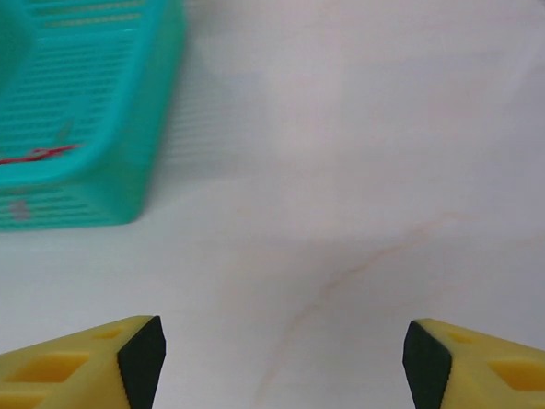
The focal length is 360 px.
Checking: how far is the spot at pixel (460, 83) from my camera right now? Answer in metres. Just the number. -> 0.333
distance from camera to the spot at pixel (149, 116)? Answer in metres. Just the number. -> 0.285
Who's closer to the camera, the spot at pixel (40, 169) or the spot at pixel (329, 122)? -> spot at pixel (40, 169)
Can you see whether the spot at pixel (523, 62) or the spot at pixel (352, 262) is farther from the camera? -> spot at pixel (523, 62)
How far back from the lens is the spot at pixel (38, 358)? Answer in metres. Just the number. -> 0.070
Distance between the spot at pixel (149, 116) and the spot at pixel (460, 83) please
Answer in metres. Just the number. -> 0.280
